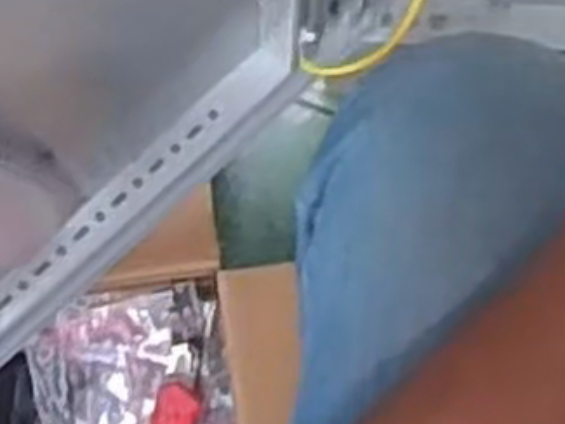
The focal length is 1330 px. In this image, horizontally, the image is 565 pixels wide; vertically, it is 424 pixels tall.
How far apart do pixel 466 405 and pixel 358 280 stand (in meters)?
0.08

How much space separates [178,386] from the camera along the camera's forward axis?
2.724ft

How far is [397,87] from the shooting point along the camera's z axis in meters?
0.46

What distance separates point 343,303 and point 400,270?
0.03 m

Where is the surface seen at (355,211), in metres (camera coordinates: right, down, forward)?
(0.026, 0.000, 0.465)

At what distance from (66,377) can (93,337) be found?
29mm

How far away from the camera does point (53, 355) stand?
2.738 ft

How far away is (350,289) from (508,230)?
2.69 inches

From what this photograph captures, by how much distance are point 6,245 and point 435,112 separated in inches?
10.23

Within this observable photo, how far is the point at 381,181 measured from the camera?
455 millimetres

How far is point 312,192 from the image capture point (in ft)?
1.59

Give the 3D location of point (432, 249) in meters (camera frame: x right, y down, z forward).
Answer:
(0.049, 0.012, 0.437)

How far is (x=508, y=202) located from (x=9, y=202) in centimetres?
27.4

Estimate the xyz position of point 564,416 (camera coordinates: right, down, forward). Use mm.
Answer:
(82, 59, 385)

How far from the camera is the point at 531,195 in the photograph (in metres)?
0.42

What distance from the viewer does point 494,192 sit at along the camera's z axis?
427mm

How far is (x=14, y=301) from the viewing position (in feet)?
2.14

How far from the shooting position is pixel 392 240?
450mm
